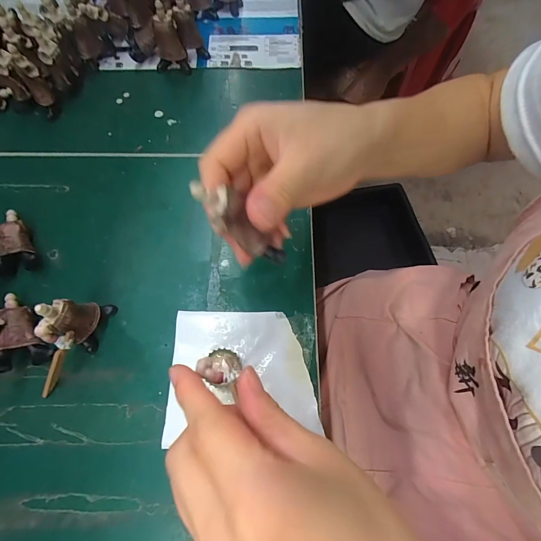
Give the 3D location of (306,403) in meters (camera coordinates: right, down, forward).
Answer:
(0.027, 0.100, 0.224)

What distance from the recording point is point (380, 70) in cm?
73.0

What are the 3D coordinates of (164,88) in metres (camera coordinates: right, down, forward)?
(-0.118, -0.202, 0.337)

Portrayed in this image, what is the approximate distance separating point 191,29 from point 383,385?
18.08 inches

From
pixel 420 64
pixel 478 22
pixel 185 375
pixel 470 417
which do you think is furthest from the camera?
pixel 478 22

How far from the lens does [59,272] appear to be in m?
0.257

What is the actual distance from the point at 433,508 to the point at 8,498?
369 millimetres

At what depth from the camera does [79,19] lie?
0.303m

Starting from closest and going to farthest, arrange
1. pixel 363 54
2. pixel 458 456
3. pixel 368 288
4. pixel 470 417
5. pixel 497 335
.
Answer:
1. pixel 497 335
2. pixel 470 417
3. pixel 458 456
4. pixel 368 288
5. pixel 363 54

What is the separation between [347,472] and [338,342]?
0.916ft

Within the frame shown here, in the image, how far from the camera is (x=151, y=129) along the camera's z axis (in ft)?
1.031

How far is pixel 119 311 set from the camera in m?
0.244

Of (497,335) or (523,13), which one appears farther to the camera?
(523,13)

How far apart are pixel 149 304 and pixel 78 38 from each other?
294 millimetres

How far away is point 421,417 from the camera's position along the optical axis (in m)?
0.318

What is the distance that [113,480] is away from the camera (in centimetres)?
20.2

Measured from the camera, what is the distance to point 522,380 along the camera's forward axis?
0.179 m

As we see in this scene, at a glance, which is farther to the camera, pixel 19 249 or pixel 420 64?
pixel 420 64

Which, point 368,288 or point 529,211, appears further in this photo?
point 368,288

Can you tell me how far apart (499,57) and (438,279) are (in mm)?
1429

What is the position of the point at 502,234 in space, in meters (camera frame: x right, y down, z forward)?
(0.829, -0.129, 1.085)

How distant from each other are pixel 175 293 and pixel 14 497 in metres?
0.170

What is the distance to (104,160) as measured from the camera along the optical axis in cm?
30.0
